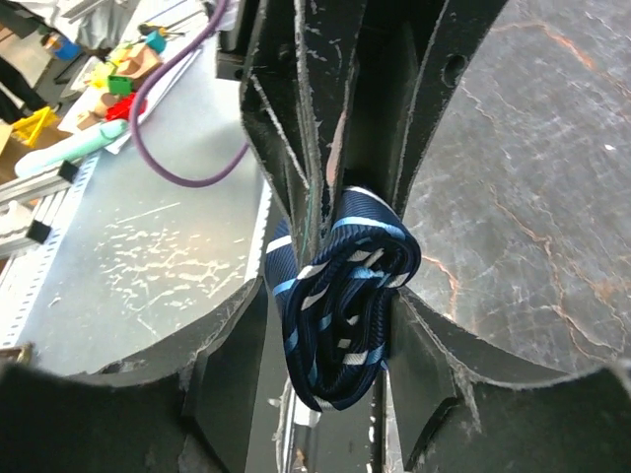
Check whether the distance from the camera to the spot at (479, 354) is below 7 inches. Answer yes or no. yes
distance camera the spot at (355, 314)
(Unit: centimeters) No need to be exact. 12
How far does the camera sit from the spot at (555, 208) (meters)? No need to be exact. 0.28
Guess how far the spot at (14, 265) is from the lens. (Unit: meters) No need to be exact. 0.63
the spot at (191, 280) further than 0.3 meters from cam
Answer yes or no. yes
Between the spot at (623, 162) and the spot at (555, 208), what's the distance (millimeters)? 52
